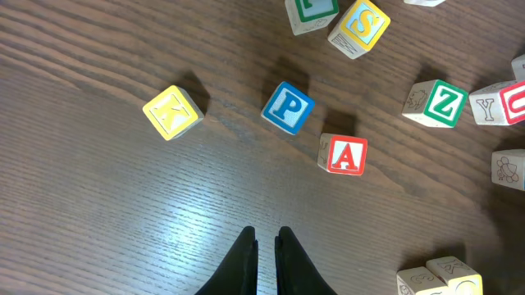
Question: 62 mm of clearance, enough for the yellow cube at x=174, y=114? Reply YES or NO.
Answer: YES

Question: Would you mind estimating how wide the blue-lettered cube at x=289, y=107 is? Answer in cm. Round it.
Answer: 3

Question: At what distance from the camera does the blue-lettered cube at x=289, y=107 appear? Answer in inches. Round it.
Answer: 8

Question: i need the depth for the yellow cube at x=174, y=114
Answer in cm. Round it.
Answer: 19

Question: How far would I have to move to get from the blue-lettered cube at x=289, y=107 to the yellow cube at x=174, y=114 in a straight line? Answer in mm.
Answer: 84

